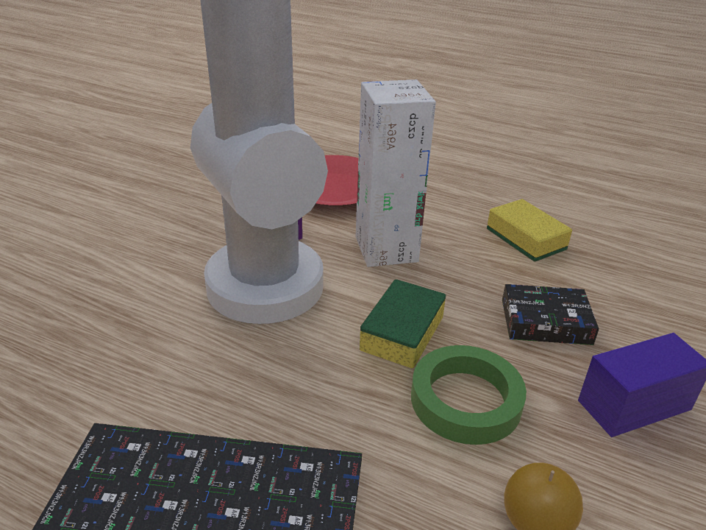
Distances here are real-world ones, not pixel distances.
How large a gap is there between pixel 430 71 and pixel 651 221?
712 mm

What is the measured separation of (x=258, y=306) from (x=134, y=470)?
0.219m

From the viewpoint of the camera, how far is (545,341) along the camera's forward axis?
0.704 metres

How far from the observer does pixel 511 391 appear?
608 millimetres

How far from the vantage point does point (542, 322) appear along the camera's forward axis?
2.268ft

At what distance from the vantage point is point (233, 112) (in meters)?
0.601

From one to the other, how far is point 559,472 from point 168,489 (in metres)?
0.318

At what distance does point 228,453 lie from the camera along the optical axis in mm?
557

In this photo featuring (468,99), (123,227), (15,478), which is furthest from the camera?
(468,99)

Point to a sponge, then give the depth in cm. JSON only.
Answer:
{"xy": [529, 230], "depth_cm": 83.5}

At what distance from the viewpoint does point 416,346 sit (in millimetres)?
645

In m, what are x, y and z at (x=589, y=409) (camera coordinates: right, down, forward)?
(0.231, 0.141, 0.617)

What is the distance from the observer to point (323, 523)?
0.504 metres

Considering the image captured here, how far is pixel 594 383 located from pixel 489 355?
103 millimetres

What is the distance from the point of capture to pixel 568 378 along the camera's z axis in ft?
2.158

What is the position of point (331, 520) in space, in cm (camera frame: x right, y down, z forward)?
(-1.7, 20.5, 50.6)

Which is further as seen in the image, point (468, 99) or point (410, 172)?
point (468, 99)

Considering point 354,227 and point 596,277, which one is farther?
point 354,227
